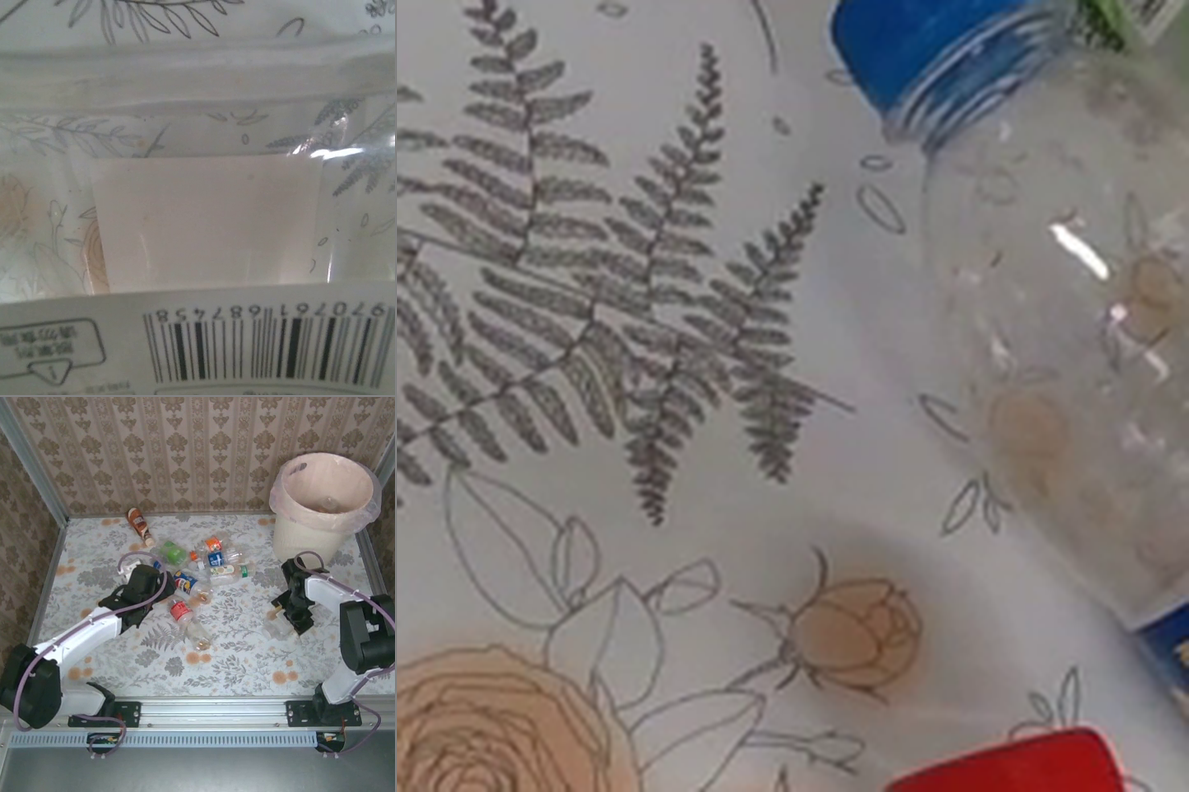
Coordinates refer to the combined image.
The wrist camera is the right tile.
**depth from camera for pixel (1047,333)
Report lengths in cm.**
~20.7 centimeters

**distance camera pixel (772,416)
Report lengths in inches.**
~9.4 inches

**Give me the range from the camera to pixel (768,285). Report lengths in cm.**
~24.7 centimeters

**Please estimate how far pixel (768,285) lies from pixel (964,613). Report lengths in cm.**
~5.8 centimeters

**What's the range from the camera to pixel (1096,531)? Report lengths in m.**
~0.208 meters

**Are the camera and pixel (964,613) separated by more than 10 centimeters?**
yes

